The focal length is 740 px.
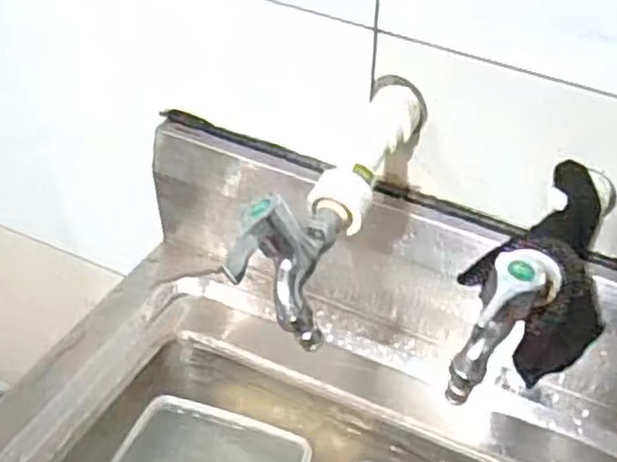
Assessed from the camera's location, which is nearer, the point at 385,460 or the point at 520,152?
the point at 385,460

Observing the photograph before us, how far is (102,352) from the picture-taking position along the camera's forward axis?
675 mm

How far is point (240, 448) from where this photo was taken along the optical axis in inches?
25.13

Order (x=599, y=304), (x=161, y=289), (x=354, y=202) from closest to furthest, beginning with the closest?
(x=354, y=202) < (x=599, y=304) < (x=161, y=289)

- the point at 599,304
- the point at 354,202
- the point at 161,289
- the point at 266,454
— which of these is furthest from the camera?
the point at 161,289

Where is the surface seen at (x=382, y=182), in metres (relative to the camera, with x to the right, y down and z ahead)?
(0.065, -0.043, 0.642)

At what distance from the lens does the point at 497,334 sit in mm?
417

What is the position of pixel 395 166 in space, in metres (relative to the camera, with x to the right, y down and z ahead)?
(0.075, -0.056, 0.629)

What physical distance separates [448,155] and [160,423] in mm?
382

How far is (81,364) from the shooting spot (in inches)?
26.10

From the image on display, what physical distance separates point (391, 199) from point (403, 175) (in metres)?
0.04

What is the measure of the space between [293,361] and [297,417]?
0.395 ft

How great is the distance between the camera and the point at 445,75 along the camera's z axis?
28.91 inches

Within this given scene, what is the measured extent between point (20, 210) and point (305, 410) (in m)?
0.55

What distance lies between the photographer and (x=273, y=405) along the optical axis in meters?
0.69

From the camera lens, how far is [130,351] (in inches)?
26.85

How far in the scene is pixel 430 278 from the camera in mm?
642

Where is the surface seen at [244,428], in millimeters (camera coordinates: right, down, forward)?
(-55, 172, 650)

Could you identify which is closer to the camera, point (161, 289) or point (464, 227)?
point (464, 227)

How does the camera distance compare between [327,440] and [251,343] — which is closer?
[327,440]

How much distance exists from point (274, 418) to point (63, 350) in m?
0.19

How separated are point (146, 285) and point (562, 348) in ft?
1.34

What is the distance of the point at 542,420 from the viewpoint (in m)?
0.62
